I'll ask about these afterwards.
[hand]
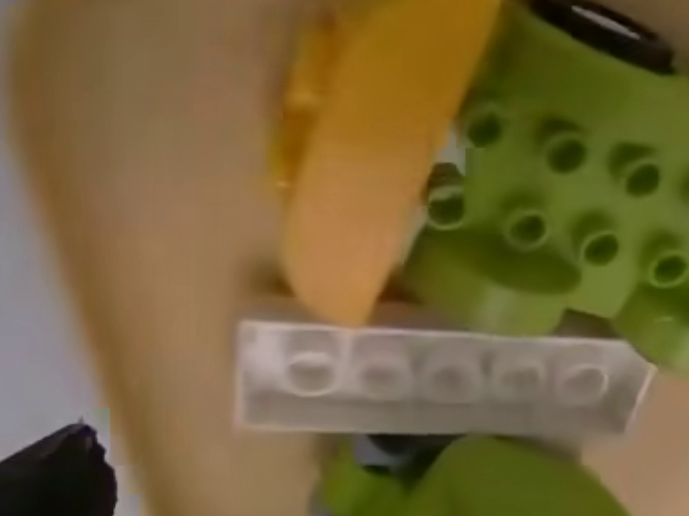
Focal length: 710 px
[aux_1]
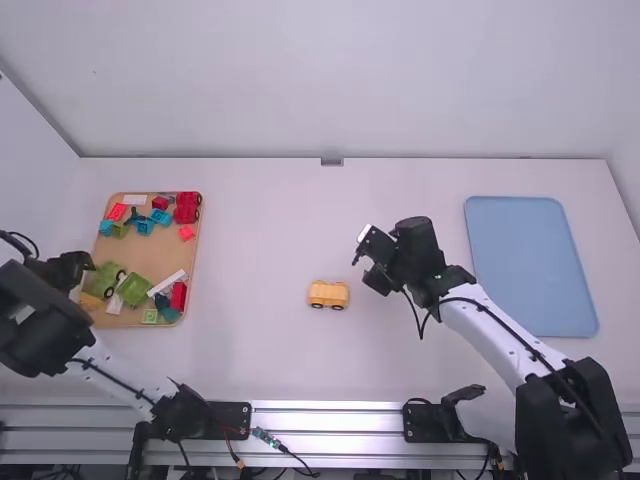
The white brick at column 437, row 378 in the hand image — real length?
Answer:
3.8 inches.
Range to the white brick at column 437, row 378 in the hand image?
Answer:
6.4 inches.
